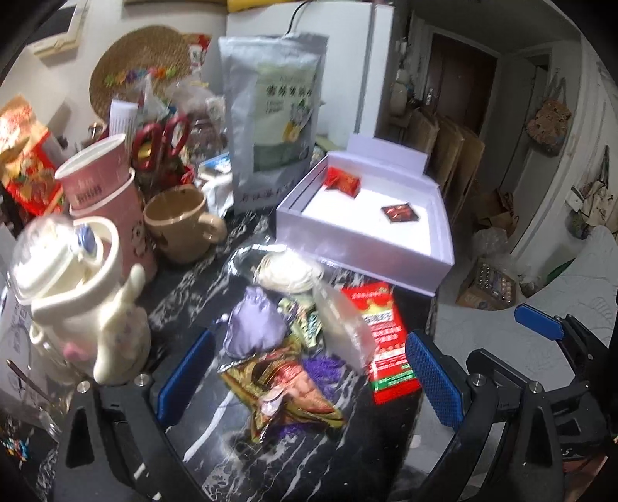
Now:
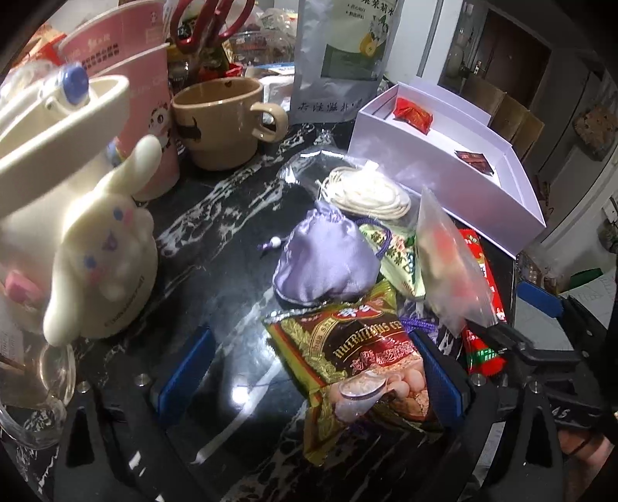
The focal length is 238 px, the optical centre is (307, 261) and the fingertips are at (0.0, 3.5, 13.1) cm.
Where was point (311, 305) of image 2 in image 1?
[245, 357]
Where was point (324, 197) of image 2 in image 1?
[256, 280]
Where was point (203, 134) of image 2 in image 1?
[169, 241]
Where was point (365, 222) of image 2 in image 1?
[283, 297]
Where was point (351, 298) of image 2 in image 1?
[268, 350]
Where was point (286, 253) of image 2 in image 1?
[229, 326]
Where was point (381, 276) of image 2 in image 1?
[291, 334]
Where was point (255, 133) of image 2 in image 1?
[205, 235]
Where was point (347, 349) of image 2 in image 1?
[266, 377]
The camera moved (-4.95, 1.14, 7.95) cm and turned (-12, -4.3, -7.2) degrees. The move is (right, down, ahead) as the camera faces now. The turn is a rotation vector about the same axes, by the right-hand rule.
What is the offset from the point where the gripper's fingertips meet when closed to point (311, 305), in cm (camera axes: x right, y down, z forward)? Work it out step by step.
In image 1: (245, 357)
Lens distortion: too large to triangulate
Estimated depth ≈ 12.7 cm
Right of the camera = (x − centre x) × depth ÷ focal length = (311 − 307) × 12.7 ÷ 238 = 0.2 cm
Down from the camera = (y − centre y) × depth ÷ focal length = (305 − 261) × 12.7 ÷ 238 = 2.3 cm
From the fingertips = (right, down, depth) − fingertips = (0.2, 2.3, 12.7) − (0.0, 3.5, 13.1) = (0.2, -1.2, -0.4) cm
Is that point where the fingertips would close? maybe
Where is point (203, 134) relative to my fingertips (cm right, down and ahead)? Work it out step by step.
In image 1: (169, 241)
Lens distortion: too large to triangulate
Estimated depth ≈ 16.0 cm
Right of the camera ≈ -8.5 cm
Down from the camera ≈ -10.3 cm
From the fingertips = (right, down, depth) − fingertips = (-8.5, -10.3, 16.0) − (0.0, 3.5, 13.1) = (-8.5, -13.8, 2.9) cm
Is that point where the fingertips would close? no
